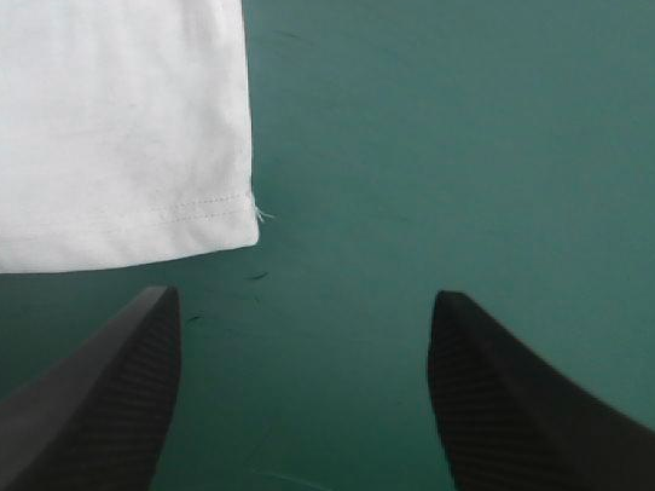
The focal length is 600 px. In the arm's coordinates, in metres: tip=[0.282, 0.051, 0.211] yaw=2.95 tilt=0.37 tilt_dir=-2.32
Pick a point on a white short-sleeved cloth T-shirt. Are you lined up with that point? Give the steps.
White short-sleeved cloth T-shirt: at (81, 113)
Going straight down, the gripper lands at: (240, 237)
Gap right in the picture ~ -0.061 m
Gap up in the picture ~ 0.048 m
Picture right, in the arm's axes = (cos(yaw), sin(yaw)) = (cos(2.95), sin(2.95)) = (-0.982, 0.190)
Picture up, in the arm's axes = (-sin(yaw), cos(yaw)) = (-0.190, -0.982)
Move = gap right * picture right + gap up * picture up = -0.061 * (-0.982, 0.190) + 0.048 * (-0.190, -0.982) = (0.051, -0.059) m
New position = tip + move = (0.282, 0.051) + (0.051, -0.059) = (0.333, -0.008) m
Distance to move = sqrt(0.051**2 + (-0.059)**2) = 0.078 m
Lined up (within 0.02 m)? 0.078 >= 0.02, so no
